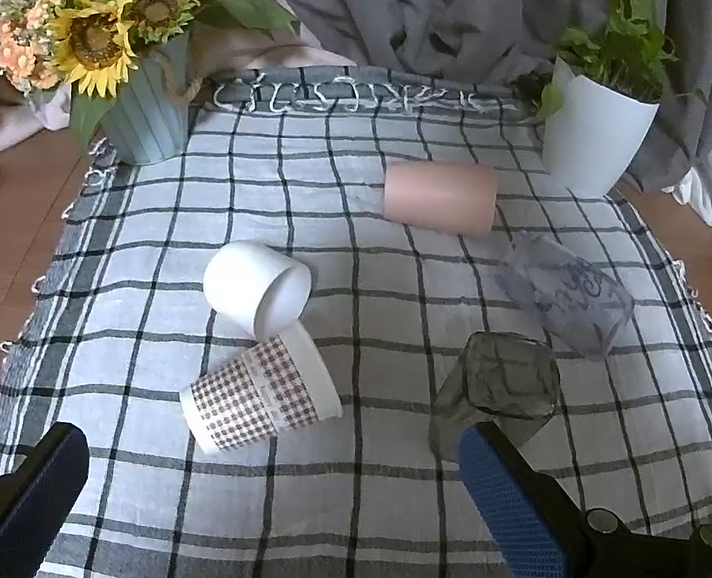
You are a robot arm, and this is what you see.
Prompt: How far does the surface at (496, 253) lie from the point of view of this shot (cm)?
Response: Maybe 44.7 cm.

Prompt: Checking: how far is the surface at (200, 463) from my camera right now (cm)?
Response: Roughly 28.9 cm from the viewpoint.

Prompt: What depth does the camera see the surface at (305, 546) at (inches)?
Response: I'd estimate 10.3 in.

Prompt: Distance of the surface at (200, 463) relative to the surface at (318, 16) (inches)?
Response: Looks like 23.8 in.

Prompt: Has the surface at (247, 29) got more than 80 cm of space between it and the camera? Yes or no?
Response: No

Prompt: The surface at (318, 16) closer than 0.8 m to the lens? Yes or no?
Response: Yes

